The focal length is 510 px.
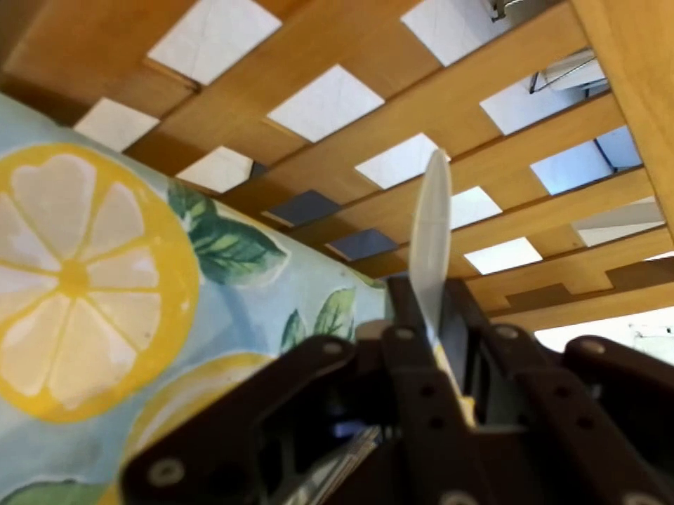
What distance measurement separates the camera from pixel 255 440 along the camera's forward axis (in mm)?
92

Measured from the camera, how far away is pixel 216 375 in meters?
0.182

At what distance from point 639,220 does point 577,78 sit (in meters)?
0.124

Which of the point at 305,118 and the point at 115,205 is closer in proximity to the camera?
the point at 115,205

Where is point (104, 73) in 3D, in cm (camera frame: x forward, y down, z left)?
(16.1, -5.6, 7.3)

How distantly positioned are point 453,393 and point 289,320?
0.405 ft

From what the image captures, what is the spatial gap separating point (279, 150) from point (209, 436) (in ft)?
0.514

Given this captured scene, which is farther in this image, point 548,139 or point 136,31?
point 548,139

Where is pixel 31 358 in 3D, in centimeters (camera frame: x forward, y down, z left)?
(13.8, 2.9, 8.2)

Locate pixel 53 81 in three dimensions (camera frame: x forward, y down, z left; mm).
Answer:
(159, -53, 87)

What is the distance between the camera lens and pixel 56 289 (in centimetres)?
14.5

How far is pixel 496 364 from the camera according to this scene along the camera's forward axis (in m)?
0.117

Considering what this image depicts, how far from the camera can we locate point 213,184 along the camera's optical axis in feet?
0.795

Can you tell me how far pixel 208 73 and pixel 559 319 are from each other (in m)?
0.300

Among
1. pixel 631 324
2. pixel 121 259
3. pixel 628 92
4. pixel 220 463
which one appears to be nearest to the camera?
pixel 220 463

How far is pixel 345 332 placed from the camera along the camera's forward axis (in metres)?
0.241

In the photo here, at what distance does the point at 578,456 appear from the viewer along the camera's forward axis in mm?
79

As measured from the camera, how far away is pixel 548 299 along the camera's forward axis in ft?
1.165

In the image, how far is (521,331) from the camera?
131 mm

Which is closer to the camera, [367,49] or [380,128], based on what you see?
[367,49]

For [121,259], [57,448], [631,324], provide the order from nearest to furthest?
[57,448] < [121,259] < [631,324]

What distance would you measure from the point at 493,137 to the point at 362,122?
0.204ft

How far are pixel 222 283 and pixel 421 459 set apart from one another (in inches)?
4.92
